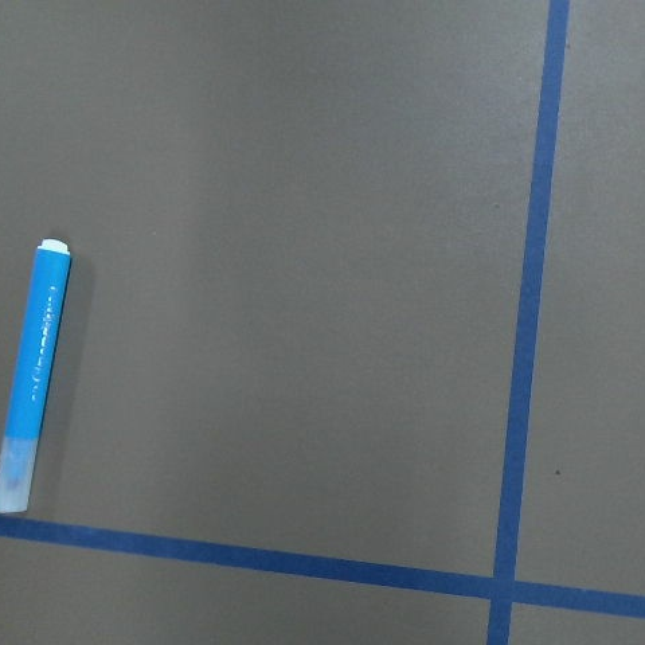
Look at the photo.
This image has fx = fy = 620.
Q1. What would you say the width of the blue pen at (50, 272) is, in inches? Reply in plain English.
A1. In reality, the blue pen at (50, 272) is 0.6 inches wide.

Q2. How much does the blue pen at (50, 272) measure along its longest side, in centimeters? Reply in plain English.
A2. Based on the photo, the length of the blue pen at (50, 272) is estimated at 13.7 centimeters.

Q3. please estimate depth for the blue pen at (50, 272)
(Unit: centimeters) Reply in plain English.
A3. The blue pen at (50, 272) lies at roughly 31.2 centimeters from the camera.

